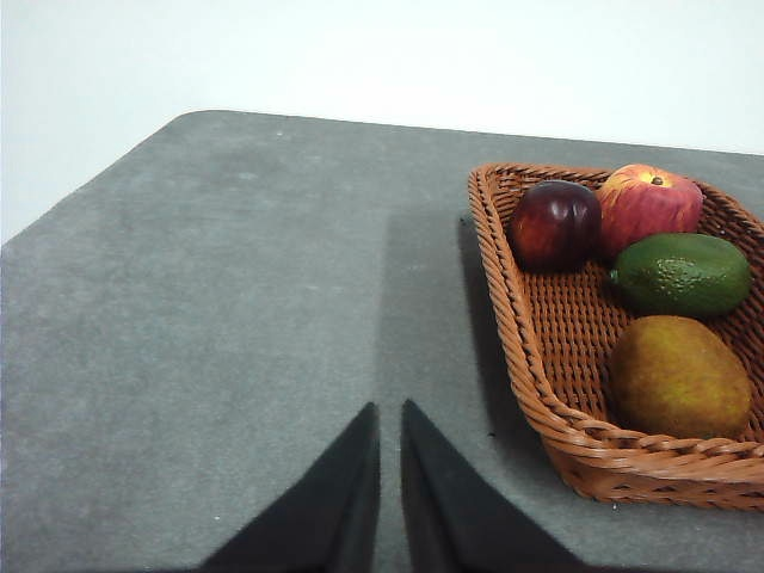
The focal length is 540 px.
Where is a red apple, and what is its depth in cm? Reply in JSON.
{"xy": [646, 204], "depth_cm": 36.0}
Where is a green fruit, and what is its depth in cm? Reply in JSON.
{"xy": [683, 273], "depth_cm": 32.2}
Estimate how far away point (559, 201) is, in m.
0.365
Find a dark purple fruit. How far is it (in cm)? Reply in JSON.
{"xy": [554, 226], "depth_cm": 36.2}
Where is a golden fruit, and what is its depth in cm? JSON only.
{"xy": [678, 377], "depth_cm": 24.1}
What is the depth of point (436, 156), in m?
0.624
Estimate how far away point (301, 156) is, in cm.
59.3
